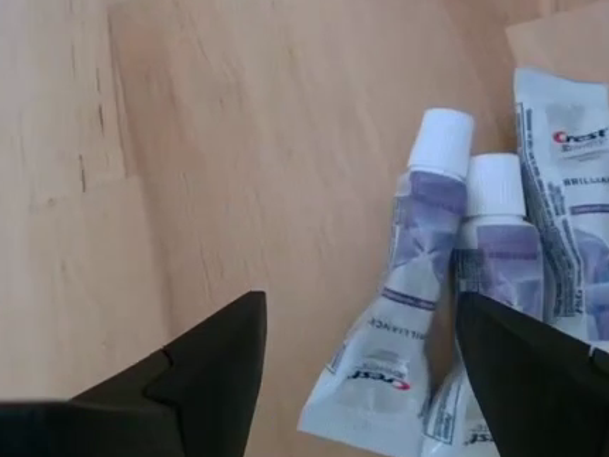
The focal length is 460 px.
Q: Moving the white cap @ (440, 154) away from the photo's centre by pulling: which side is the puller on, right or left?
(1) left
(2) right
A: (2) right
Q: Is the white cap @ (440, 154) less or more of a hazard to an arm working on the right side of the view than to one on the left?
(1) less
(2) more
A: (2) more
